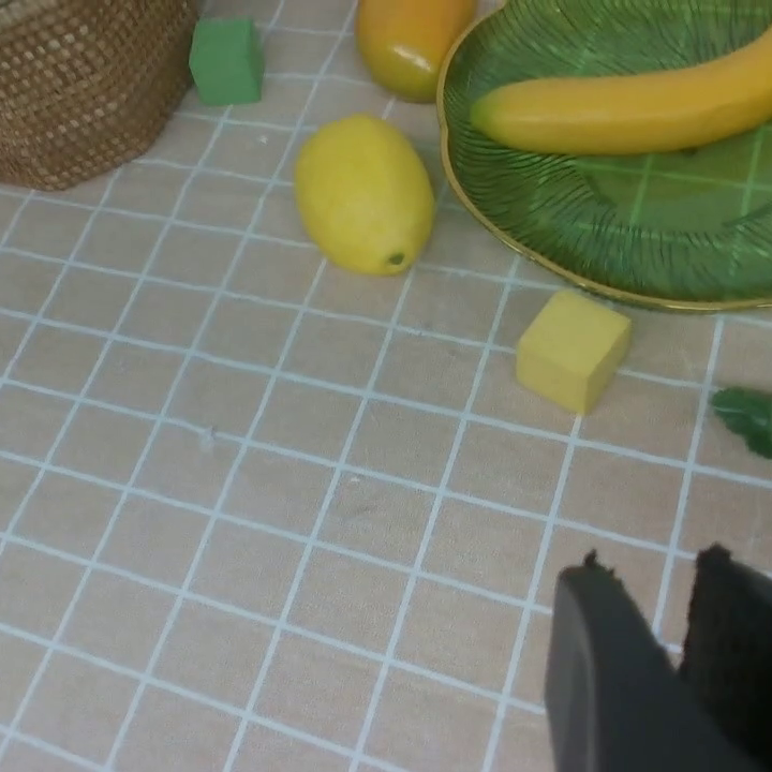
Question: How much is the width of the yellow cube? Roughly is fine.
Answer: 4 cm

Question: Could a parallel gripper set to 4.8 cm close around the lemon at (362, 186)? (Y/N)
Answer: N

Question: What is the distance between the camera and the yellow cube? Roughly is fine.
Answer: 42 cm

